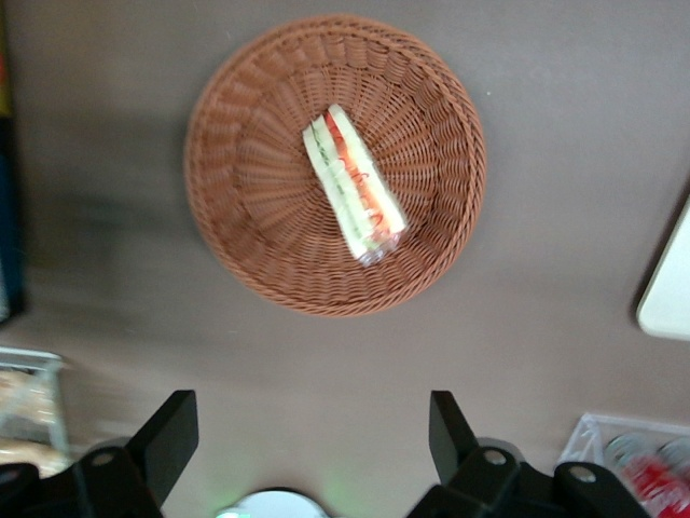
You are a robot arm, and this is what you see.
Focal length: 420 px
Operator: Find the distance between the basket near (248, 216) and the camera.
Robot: 46.7 cm
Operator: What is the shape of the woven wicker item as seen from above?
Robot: The woven wicker item is round.
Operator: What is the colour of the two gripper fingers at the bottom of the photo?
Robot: The two gripper fingers are black.
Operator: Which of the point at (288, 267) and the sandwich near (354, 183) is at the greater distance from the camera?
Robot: the point at (288, 267)
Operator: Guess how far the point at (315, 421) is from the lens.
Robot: 58.6 cm
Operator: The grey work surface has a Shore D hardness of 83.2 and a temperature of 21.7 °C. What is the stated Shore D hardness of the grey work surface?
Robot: The stated Shore D hardness of the grey work surface is 83.2.
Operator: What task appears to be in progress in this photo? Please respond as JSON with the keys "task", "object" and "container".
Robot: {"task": "placing an item in a container or picking it up from there", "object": "wrapped sandwich", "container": "wicker basket"}
